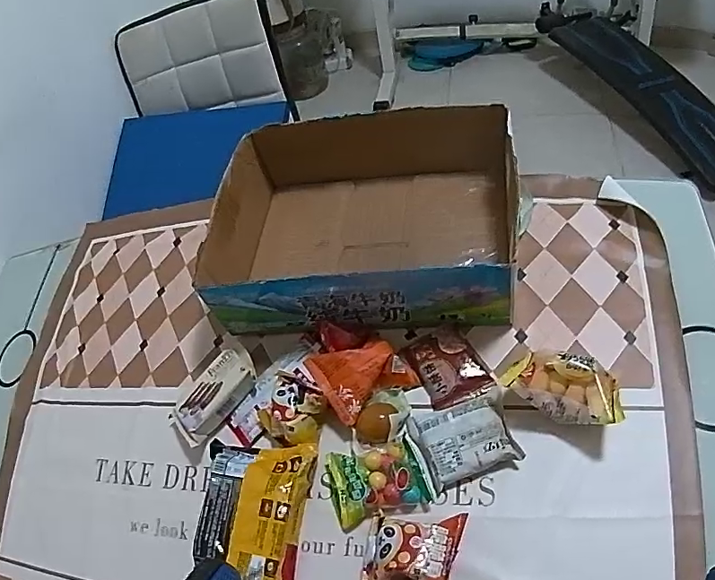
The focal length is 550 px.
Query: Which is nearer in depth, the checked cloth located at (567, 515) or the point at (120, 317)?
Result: the checked cloth located at (567, 515)
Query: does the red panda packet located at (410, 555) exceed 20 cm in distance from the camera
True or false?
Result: true
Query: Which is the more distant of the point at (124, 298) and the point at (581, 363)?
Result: the point at (124, 298)
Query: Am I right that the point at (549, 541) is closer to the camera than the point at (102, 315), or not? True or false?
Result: true
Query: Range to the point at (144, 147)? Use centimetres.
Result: about 125.8 cm
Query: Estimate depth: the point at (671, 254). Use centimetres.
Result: about 58.6 cm
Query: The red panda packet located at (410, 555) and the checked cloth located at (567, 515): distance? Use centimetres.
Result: about 15.4 cm
